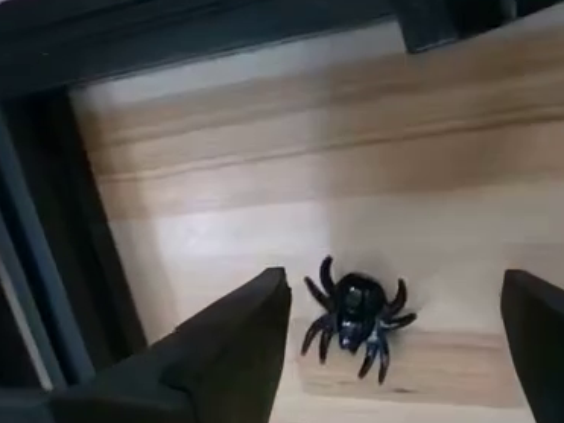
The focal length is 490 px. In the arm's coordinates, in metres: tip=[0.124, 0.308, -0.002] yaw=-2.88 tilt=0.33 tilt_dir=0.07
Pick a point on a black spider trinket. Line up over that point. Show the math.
Black spider trinket: at (354, 318)
Going straight down, the gripper lands at: (407, 286)
Error right in the picture: about -0.013 m
Error up in the picture: about -0.010 m
Picture right, in the arm's axes = (cos(yaw), sin(yaw)) = (cos(-2.88), sin(-2.88)) = (-0.966, -0.259)
Picture up, in the arm's axes = (-sin(yaw), cos(yaw)) = (0.259, -0.966)
Move = error right * picture right + error up * picture up = -0.013 * (-0.966, -0.259) + (-0.010) * (0.259, -0.966) = (0.010, 0.013) m
Target = tip + move = (0.124, 0.308) + (0.010, 0.013) = (0.134, 0.321) m
Length of the move = sqrt(0.010^2 + 0.013^2) = 0.016 m
Lined up already (within 0.02 m)? 0.016 < 0.02, so yes
